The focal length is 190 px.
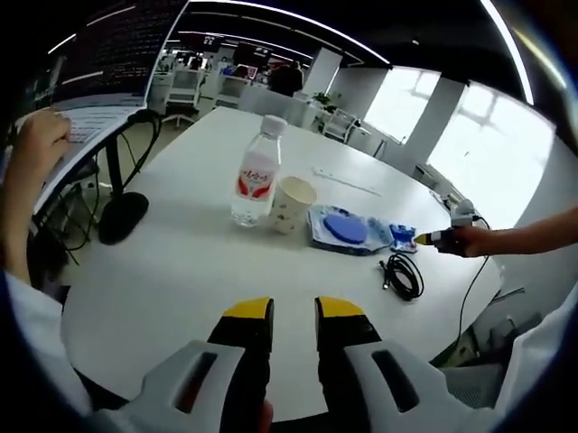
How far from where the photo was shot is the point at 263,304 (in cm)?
10.2

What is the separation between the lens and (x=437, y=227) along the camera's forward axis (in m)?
0.712

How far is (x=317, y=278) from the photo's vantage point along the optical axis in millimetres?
277

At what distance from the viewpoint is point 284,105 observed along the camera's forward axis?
3.302 ft

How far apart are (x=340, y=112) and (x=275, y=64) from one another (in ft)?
11.942

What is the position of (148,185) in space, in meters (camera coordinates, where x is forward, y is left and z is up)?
(0.278, 0.275, 0.056)

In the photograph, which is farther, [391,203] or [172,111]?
[172,111]

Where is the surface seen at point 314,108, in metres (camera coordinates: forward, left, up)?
(2.952, -0.348, 1.862)

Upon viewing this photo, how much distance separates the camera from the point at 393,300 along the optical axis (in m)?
0.289

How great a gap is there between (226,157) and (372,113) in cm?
437.4

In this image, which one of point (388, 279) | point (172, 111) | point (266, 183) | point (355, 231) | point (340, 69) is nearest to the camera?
point (266, 183)

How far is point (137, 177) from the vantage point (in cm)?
27.8

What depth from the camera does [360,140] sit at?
320.0cm

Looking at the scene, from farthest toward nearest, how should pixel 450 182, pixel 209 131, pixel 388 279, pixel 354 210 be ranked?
pixel 450 182, pixel 209 131, pixel 354 210, pixel 388 279

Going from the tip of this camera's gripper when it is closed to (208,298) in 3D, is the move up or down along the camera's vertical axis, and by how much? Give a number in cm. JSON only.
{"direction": "down", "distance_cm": 4.7}

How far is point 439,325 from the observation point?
0.877 ft

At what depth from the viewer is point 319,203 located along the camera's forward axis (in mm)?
448

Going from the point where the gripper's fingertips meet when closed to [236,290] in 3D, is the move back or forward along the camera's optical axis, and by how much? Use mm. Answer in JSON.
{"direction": "forward", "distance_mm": 91}

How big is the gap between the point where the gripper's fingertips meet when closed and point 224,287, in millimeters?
127

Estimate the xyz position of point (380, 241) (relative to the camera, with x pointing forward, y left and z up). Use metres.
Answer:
(0.394, -0.192, -0.059)

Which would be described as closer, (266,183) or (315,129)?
(266,183)

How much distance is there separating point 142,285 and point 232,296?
0.116 meters

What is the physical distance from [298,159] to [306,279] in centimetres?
45.2

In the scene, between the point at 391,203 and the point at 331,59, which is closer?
the point at 391,203

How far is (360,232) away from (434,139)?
9.745 ft

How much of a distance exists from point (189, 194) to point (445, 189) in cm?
285.8

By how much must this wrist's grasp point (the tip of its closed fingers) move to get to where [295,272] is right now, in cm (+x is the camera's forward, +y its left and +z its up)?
(14.6, -0.4, -3.4)
